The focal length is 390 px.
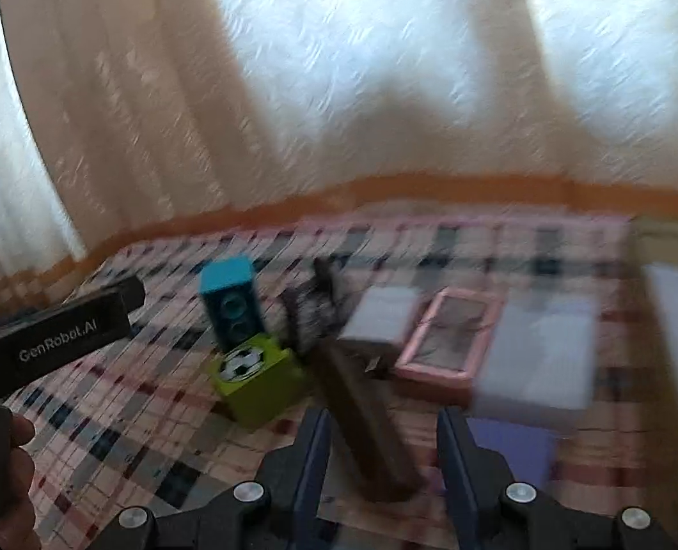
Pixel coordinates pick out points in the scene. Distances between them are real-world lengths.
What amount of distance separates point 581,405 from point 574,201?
0.792 feet

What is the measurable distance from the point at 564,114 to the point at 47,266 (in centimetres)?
86.1

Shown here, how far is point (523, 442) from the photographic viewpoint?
0.131 m

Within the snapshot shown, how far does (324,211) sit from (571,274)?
0.256 meters

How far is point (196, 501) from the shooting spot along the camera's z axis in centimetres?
16.6

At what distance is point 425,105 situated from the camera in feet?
1.075

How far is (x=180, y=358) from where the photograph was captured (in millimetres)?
277

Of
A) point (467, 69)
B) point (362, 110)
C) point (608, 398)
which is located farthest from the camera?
point (362, 110)

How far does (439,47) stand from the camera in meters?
0.279

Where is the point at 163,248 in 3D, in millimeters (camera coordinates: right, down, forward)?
(-248, -41, 517)

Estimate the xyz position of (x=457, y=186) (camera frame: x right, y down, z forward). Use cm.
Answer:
(11.0, -8.6, 35.5)

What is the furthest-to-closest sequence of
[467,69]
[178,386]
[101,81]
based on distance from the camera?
[101,81] → [467,69] → [178,386]

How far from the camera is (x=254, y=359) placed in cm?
20.2

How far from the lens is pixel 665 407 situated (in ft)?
0.328

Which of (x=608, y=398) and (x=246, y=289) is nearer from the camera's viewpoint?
(x=608, y=398)

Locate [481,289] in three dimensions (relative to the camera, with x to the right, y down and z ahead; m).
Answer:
(0.096, 0.009, 0.254)

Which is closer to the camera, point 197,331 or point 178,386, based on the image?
point 178,386

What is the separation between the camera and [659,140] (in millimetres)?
231

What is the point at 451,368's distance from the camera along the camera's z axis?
0.180 meters

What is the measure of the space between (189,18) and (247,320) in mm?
318

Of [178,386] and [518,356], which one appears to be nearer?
[518,356]

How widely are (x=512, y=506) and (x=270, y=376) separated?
154 mm
